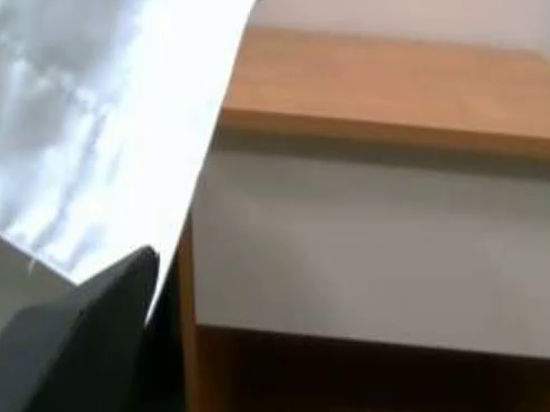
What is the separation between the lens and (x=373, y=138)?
16.42 inches

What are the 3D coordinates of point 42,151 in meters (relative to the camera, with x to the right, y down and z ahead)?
(-0.080, -0.014, 0.198)

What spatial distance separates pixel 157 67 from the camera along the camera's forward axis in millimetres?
185

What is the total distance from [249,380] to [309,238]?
1.177 feet

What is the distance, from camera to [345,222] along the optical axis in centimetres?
46.0

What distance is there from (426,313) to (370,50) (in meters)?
0.268

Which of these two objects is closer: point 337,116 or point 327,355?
point 337,116

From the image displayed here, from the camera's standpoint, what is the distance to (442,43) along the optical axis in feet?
2.319

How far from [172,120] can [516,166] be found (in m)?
0.331

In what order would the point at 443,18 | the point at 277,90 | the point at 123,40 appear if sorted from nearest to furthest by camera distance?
the point at 123,40 < the point at 277,90 < the point at 443,18

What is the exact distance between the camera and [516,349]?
472 millimetres

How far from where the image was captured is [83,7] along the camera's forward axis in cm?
19.2

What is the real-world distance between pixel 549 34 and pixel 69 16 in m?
0.679

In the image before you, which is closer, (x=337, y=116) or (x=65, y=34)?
(x=65, y=34)

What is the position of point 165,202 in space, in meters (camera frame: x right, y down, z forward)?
(-0.035, -0.001, 0.183)

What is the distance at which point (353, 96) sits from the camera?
1.525 ft

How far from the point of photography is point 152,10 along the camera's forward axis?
7.36 inches

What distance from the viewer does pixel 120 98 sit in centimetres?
19.0

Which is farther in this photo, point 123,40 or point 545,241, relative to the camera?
point 545,241

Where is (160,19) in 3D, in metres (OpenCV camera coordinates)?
(-0.037, -0.046, 0.186)

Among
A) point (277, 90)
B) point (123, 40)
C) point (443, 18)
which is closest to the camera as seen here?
point (123, 40)

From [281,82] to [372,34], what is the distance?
0.282m

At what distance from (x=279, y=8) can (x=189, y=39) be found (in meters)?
0.586
